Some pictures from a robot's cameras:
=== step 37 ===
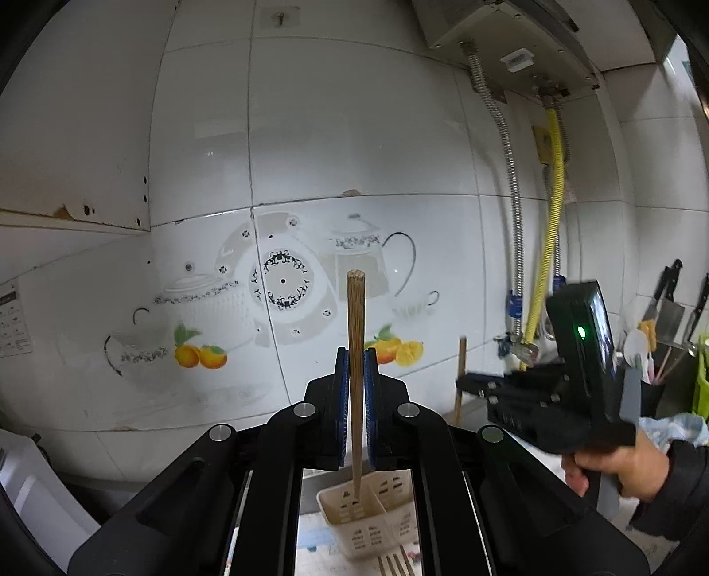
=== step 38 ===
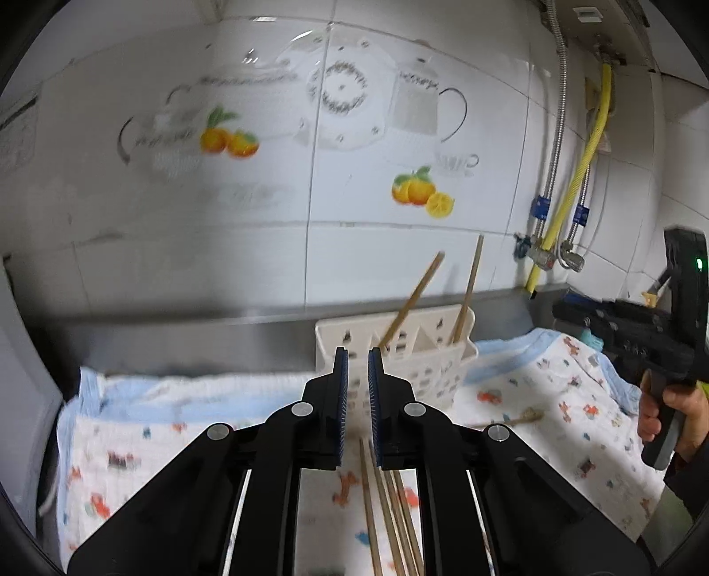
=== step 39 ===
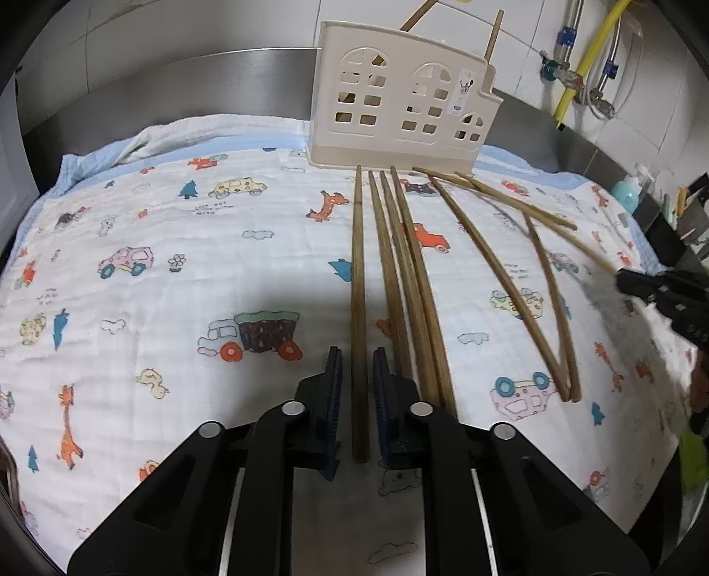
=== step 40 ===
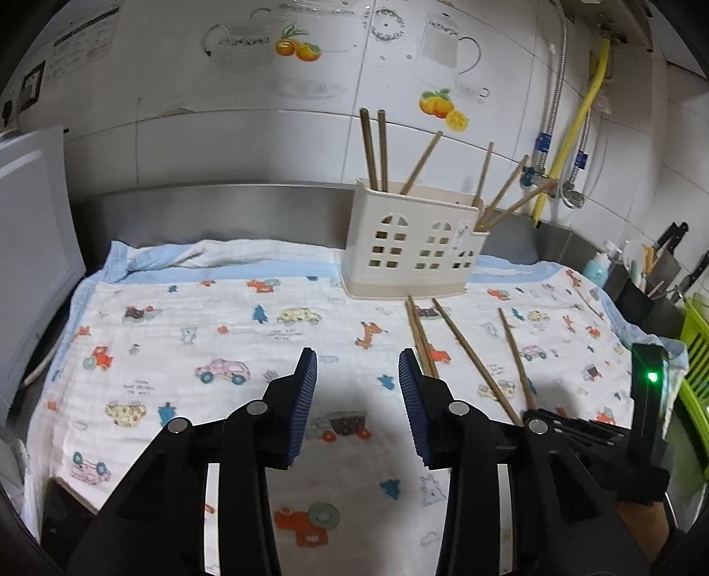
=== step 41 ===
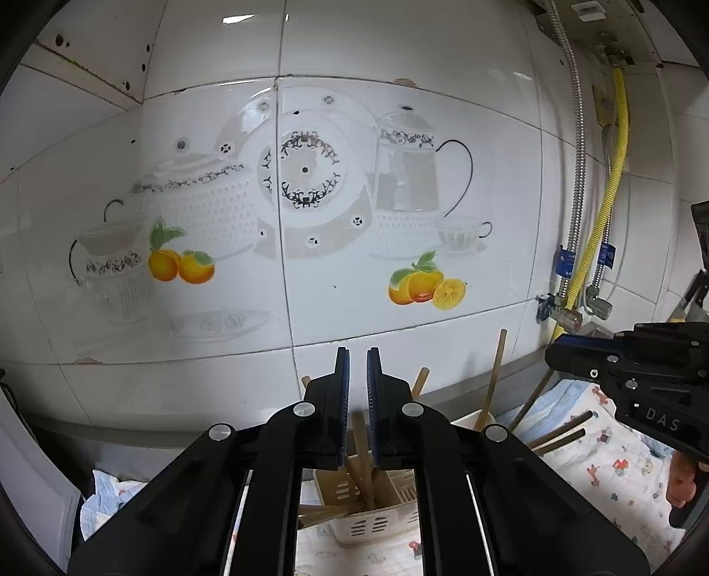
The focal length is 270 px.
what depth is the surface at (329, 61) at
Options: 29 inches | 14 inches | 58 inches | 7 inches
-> 7 inches
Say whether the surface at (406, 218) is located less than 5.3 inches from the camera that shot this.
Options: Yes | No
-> No
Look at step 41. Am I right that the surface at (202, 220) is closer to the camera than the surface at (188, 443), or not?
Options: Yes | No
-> Yes
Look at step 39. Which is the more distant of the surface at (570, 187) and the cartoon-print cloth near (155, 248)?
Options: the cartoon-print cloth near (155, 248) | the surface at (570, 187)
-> the surface at (570, 187)
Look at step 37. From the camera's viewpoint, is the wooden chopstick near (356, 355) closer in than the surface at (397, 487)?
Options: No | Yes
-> Yes
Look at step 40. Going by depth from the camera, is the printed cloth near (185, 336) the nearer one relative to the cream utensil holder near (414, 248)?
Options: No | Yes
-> Yes
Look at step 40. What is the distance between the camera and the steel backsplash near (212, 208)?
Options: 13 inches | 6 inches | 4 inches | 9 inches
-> 13 inches
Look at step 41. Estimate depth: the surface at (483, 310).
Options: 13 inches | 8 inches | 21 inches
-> 13 inches
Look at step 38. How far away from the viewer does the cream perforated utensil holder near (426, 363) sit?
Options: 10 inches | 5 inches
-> 10 inches
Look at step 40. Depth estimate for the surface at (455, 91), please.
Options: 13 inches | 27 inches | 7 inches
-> 13 inches
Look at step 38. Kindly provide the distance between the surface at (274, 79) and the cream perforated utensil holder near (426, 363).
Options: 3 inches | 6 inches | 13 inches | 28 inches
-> 13 inches
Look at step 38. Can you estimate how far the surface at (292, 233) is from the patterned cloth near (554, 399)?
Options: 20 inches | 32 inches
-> 20 inches
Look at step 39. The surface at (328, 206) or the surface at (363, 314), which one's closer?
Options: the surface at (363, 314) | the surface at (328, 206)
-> the surface at (363, 314)
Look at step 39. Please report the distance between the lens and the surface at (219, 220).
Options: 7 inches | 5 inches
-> 7 inches
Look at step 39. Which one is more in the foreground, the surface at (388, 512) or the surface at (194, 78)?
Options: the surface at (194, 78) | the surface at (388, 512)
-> the surface at (388, 512)
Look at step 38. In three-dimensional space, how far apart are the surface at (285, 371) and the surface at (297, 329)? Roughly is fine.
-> 3 inches
